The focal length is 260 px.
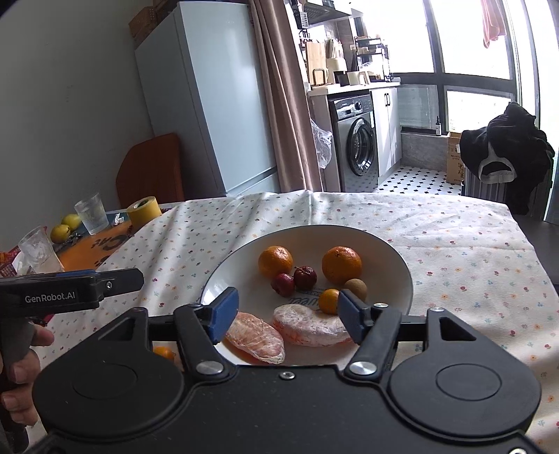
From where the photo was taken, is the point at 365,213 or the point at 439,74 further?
the point at 439,74

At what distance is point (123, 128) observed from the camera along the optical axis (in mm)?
1118

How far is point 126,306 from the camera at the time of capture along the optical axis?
0.312 metres

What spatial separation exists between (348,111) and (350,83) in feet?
1.034

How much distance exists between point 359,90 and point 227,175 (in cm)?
133.2

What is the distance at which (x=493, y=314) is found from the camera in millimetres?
193

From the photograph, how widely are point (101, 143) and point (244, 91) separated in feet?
2.590

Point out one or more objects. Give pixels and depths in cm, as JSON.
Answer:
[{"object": "counter", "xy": [352, 87], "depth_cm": 159.3}]

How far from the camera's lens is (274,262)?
0.949ft

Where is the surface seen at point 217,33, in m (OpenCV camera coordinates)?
(-0.294, -0.830, 0.839)

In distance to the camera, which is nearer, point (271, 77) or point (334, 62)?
point (271, 77)

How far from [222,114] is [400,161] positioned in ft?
7.266

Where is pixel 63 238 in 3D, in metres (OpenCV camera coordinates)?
(-0.707, 0.027, 0.600)

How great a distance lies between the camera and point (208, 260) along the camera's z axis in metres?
0.381

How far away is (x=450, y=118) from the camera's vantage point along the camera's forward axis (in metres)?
2.120

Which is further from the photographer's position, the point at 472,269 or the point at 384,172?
the point at 384,172

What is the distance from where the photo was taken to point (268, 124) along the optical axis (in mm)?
1186

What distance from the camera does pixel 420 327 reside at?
81mm
